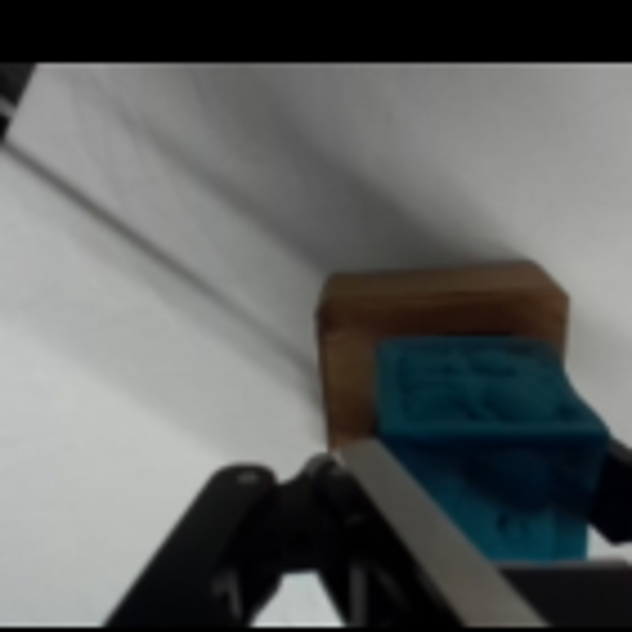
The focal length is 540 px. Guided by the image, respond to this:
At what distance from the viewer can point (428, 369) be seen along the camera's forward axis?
0.149 m

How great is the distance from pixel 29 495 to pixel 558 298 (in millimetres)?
266

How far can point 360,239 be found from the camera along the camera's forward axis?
21.8cm

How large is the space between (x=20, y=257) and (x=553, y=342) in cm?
21.4

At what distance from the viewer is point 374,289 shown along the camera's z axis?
200 mm

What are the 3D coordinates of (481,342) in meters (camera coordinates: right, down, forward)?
(0.052, 0.008, 0.165)

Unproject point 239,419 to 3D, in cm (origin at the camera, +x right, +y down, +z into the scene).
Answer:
(-3.5, 4.8, 25.2)

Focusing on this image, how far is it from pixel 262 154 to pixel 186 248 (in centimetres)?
4.9

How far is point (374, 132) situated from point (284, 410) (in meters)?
0.125

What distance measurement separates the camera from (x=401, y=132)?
7.98 inches

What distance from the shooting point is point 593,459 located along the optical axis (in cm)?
11.9

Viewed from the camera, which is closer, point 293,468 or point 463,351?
point 463,351

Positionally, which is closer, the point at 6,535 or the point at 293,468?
the point at 293,468

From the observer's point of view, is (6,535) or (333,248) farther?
(6,535)

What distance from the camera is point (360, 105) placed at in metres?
0.201

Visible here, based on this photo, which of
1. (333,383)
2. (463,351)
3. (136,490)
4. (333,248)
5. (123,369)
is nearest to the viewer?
(463,351)

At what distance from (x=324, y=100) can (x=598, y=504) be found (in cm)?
16.0

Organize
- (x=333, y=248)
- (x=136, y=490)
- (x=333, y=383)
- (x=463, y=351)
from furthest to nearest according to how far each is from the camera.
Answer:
(x=136, y=490)
(x=333, y=248)
(x=333, y=383)
(x=463, y=351)

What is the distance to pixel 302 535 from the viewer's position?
0.108 metres

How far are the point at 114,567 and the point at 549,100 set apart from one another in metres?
0.301

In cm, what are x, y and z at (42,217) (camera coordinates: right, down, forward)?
(-10.8, -3.9, 23.1)

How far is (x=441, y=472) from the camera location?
0.124 meters

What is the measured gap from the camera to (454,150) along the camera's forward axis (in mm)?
202
